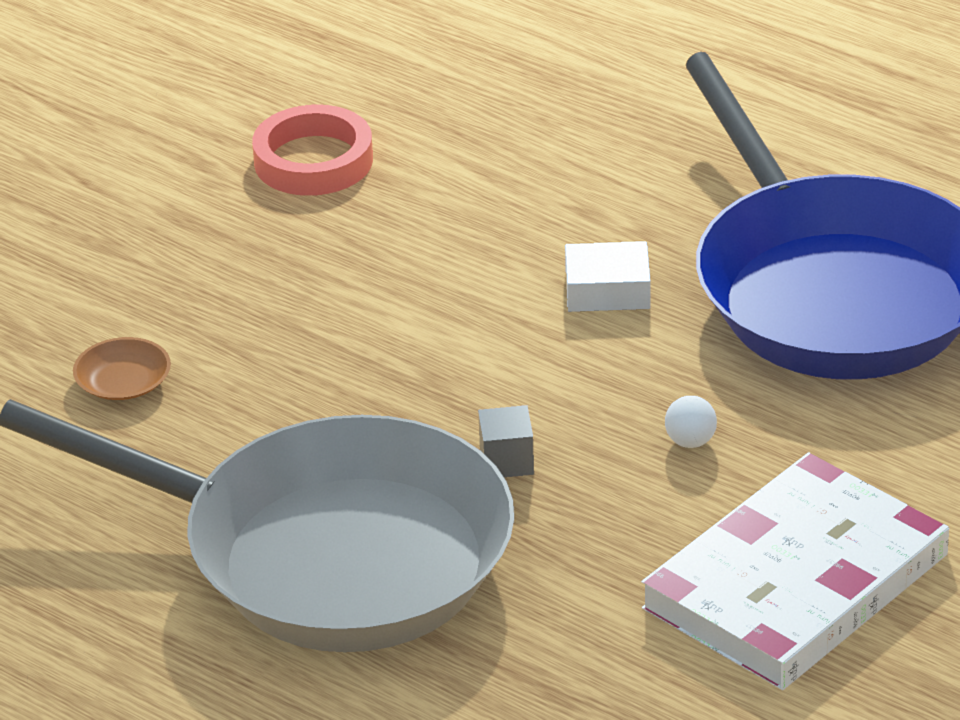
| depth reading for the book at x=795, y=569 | 253 centimetres |
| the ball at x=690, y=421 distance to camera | 266 centimetres |
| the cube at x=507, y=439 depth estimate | 264 centimetres |
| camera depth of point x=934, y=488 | 264 centimetres |
